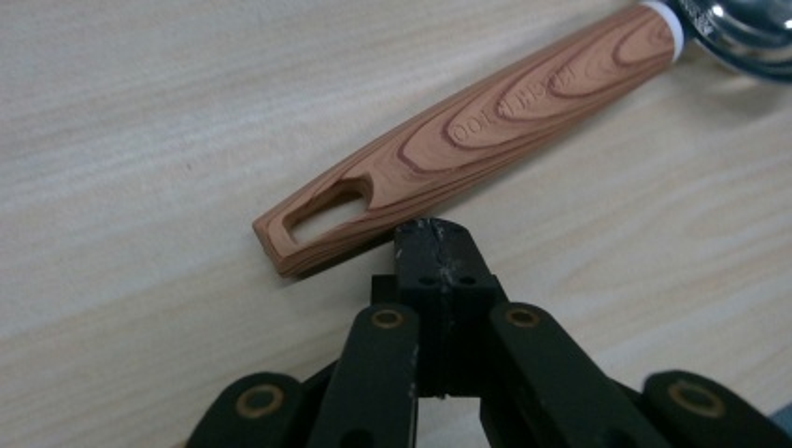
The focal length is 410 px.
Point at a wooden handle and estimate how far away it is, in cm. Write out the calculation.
Position in the image: (490, 126)
Edges: (265, 250), (668, 25)
Apparent size = √((668 − 265)² + (250 − 25)²) = 462 px
True size ≈ 15.6 cm
Depth = focal length × true size / apparent size = 410 × 15.6 / 462 = 13.8 cm
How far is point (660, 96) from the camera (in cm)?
16.0
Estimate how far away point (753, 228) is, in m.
0.165
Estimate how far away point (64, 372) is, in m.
0.119
